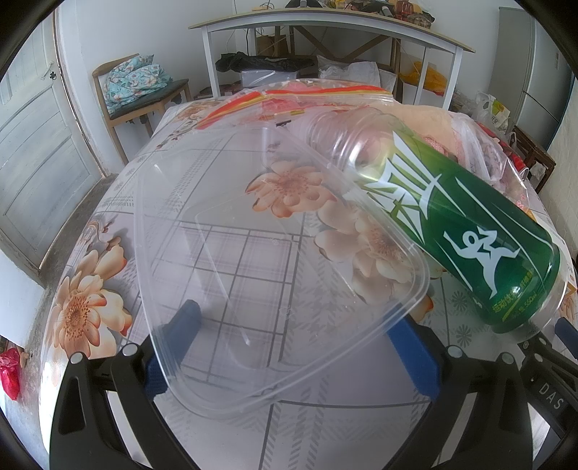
Q1. How much is the distance from the point at (199, 290) to the point at (134, 180)? (Unit: inches) Leave out the unit.
A1. 6.1

Q2. How much is the distance from the point at (335, 219) to the point at (134, 360)? (Unit: inches) Leave out the unit.
A2. 4.9

Q3. How much is the distance from the point at (215, 365) to the point at (371, 311)? (Unit: inches) Leave out the unit.
A3. 3.2

Q4. Where along the depth axis is the point at (215, 365), counting from the camera? (Unit: inches) Leave out the unit.
A4. 3.7

Q5. How far does the camera sit from the point at (371, 311)? (Unit: inches) Leave out the unit.
A5. 4.1

Q6. From the camera's point of view, which is nearer: the point at (134, 360) or the point at (409, 81)?
A6. point at (134, 360)

Q7. Give me the range from the camera to the point at (134, 180). (Unit: inches) Leave out the unit.
A7. 7.2

Q8. how far away is the point at (335, 219) from the camera in this shot
(Unit: inches) Leave out the unit.
A8. 5.3

